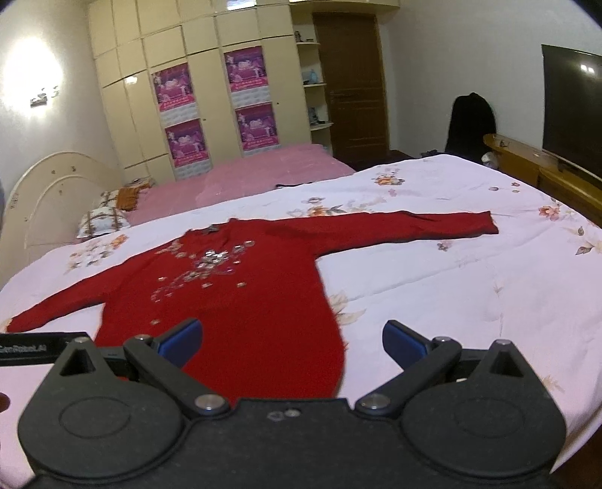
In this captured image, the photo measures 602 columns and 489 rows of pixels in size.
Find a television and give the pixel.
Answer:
(572, 109)

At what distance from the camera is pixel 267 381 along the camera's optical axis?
257 millimetres

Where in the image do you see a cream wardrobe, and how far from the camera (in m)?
(196, 94), 2.346 m

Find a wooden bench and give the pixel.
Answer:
(542, 169)

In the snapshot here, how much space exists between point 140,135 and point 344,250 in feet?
9.46

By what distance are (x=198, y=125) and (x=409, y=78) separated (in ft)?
8.10

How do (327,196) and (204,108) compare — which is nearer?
(327,196)

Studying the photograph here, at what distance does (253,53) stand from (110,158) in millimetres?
1797

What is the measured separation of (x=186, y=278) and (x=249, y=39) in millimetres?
2768

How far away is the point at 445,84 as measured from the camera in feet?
6.98

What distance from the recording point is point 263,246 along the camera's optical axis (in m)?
0.49

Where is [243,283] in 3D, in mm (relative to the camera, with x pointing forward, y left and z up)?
(407, 76, -42)

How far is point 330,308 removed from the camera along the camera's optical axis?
33.5 centimetres

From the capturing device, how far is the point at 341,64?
110.64 inches

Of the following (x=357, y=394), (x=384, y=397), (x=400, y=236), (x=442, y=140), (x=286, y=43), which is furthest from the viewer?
(x=442, y=140)

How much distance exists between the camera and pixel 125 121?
228.6 cm

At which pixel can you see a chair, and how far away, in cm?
(470,124), 188.1 cm

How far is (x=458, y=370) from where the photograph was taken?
0.255 ft

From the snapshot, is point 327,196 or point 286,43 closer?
point 327,196

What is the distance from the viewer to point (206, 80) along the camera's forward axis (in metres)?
2.29

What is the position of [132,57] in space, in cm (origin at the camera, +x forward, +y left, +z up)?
(192.9, 164.9, 200.1)
